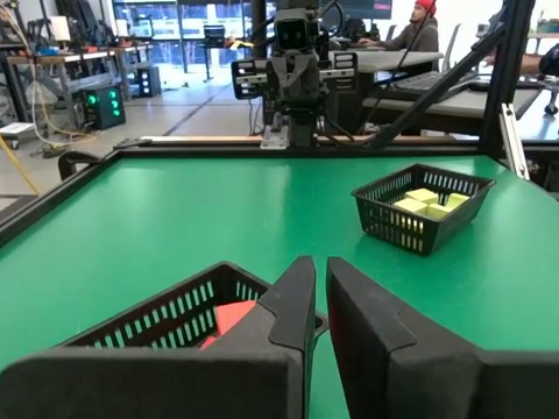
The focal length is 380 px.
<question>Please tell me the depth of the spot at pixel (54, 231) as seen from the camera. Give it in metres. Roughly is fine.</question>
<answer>approx. 0.48 m</answer>
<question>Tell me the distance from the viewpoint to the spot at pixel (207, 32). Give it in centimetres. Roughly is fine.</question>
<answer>approx. 507 cm</answer>
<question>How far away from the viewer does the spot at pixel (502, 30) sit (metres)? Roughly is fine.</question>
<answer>approx. 0.64 m</answer>
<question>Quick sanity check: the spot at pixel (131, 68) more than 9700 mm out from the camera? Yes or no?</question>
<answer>no</answer>
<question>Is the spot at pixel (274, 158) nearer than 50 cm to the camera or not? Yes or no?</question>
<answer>no</answer>
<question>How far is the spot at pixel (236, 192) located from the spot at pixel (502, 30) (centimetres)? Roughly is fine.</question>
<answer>approx. 53 cm</answer>
